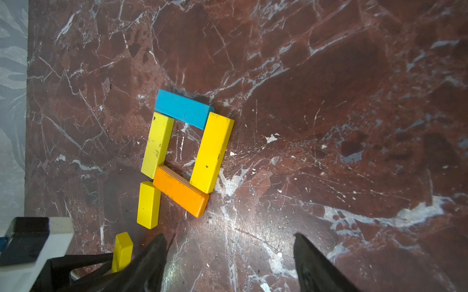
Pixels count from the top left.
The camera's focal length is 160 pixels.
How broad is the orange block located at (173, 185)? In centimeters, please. Roughly 3.2 centimeters
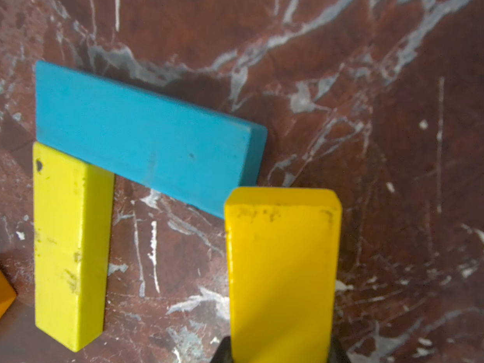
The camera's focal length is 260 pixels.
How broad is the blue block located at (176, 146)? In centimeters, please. Roughly 2.9 centimeters
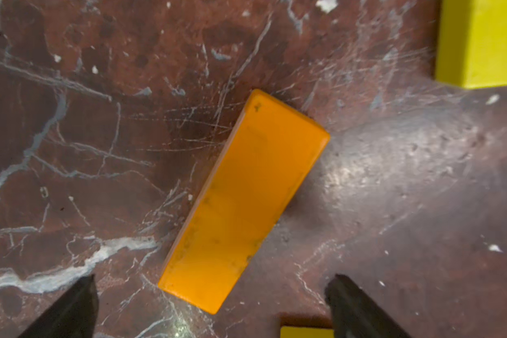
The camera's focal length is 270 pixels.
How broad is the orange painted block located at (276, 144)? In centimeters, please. Roughly 2.9 centimeters
